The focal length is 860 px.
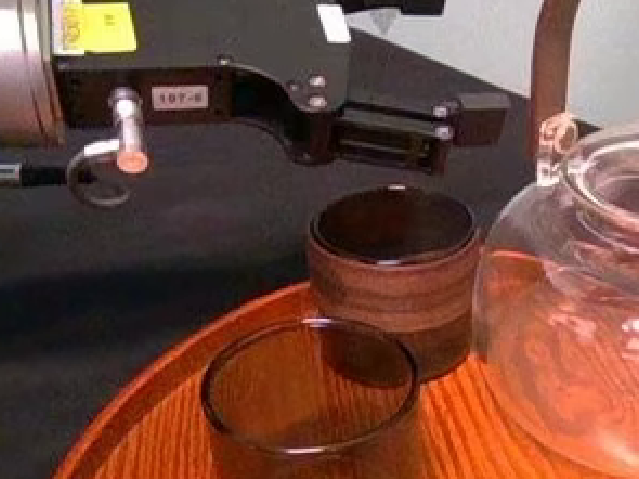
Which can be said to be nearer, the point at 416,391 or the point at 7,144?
the point at 416,391

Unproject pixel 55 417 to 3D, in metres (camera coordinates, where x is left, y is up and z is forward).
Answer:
(0.105, -0.073, 0.360)

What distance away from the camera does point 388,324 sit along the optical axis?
33.5cm

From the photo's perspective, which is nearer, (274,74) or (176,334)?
(274,74)

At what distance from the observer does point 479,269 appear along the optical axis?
1.053ft

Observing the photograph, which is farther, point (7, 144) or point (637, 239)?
point (7, 144)

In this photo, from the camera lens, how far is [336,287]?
338 mm

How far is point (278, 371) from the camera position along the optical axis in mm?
305

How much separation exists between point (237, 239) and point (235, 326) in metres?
0.109

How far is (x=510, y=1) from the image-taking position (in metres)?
0.649

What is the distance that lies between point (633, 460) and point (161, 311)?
9.37 inches

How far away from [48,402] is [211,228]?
6.16 inches

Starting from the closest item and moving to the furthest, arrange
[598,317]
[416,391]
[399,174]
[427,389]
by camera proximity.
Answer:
[416,391], [598,317], [427,389], [399,174]

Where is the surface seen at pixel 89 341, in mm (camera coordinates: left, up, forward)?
(103, -47, 407)

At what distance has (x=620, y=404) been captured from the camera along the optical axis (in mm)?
273

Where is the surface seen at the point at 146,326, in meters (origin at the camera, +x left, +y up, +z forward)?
(0.079, -0.041, 0.414)

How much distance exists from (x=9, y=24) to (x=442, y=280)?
167 millimetres

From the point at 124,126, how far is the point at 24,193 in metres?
0.273

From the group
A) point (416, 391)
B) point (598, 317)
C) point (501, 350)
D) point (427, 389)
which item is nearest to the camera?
point (416, 391)

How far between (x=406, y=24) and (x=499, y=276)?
0.507m

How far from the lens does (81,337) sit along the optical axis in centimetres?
41.1

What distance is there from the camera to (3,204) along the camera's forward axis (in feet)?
1.793

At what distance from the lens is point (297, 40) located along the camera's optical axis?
0.319m
